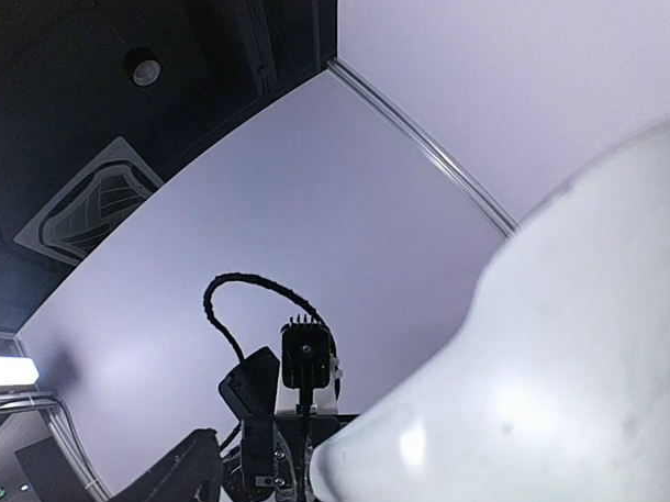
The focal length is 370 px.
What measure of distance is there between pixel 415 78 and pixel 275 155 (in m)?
0.324

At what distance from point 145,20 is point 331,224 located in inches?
78.67

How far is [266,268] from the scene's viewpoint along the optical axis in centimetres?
69.2

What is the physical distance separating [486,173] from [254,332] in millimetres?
536

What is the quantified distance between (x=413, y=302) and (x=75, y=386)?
2.396ft

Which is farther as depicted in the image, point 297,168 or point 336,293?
point 297,168

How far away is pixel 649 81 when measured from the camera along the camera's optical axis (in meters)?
0.279

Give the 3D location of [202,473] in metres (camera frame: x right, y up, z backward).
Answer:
(-0.034, -0.056, -0.079)

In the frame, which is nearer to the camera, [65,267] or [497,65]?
[497,65]

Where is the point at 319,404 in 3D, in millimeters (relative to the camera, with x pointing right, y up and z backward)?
(-13, -119, -271)

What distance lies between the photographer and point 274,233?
0.710 m

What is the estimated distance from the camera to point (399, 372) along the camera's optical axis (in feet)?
2.109

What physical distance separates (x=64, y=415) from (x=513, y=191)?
1042mm

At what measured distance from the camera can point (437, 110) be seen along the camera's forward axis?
668 millimetres

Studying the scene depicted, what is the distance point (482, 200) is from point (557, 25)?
0.412m

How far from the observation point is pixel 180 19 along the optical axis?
1911 millimetres

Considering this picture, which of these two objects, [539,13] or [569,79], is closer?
[539,13]

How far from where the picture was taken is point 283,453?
228 millimetres

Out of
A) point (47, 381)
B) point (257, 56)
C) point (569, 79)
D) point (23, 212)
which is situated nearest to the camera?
point (569, 79)

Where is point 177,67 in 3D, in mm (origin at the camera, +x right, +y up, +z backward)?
(-1060, 1224, -2138)

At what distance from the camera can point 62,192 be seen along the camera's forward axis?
1.836m

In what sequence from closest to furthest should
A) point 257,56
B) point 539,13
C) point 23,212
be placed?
point 539,13
point 23,212
point 257,56

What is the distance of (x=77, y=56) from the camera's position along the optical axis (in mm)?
1529
